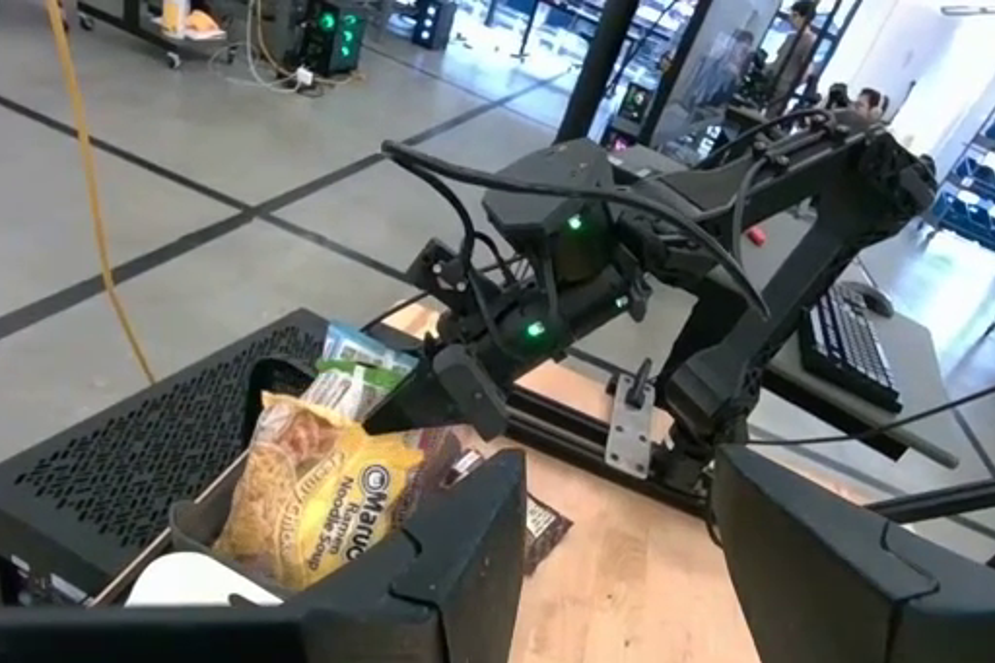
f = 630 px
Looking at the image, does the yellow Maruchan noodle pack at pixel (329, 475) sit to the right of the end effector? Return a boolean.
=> False
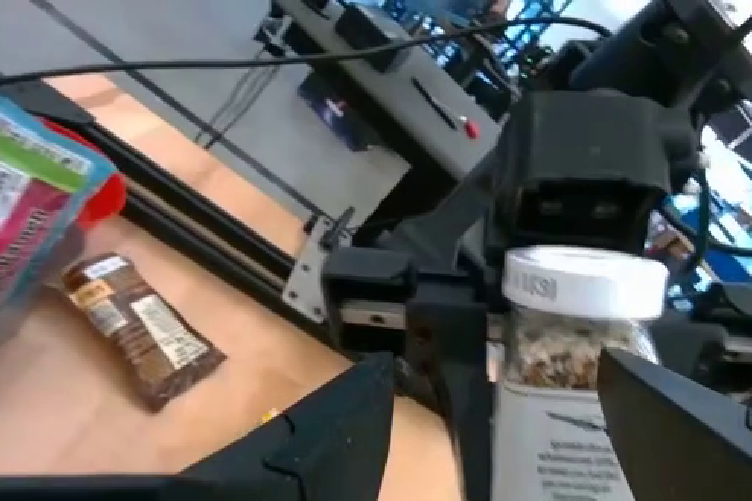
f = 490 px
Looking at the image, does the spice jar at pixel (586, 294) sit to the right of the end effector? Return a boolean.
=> True
